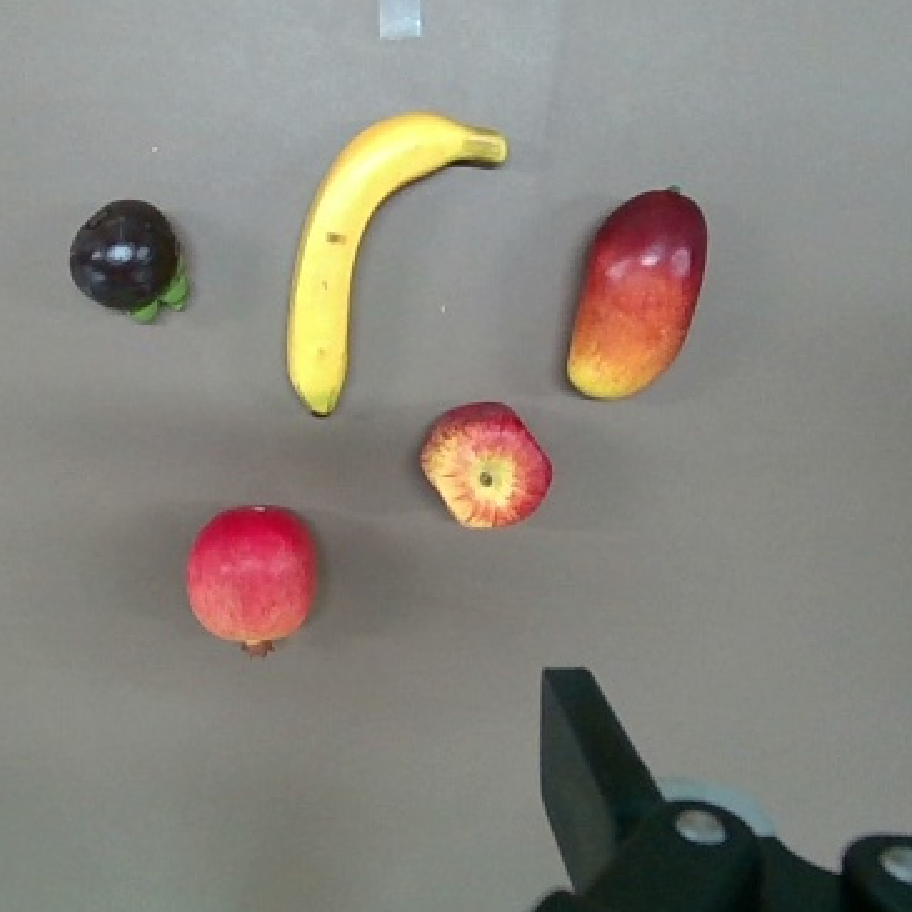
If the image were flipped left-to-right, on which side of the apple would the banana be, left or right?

right

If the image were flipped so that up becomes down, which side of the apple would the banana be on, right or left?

left

